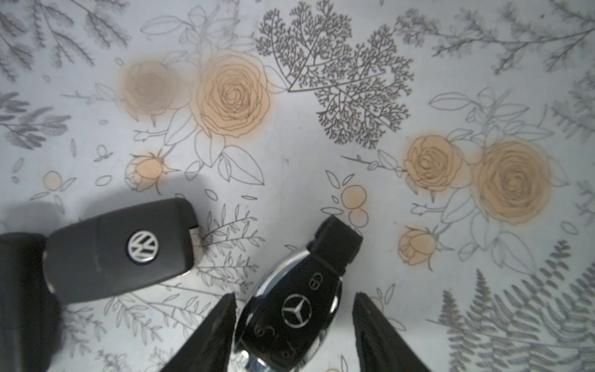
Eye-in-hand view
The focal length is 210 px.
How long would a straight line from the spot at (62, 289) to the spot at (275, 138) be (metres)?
~0.112 m

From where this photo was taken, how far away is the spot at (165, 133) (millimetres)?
Estimated at 105 mm.

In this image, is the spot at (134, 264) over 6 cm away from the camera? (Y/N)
Y

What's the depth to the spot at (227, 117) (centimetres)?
10.6 cm.

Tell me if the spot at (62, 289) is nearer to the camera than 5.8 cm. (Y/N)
N

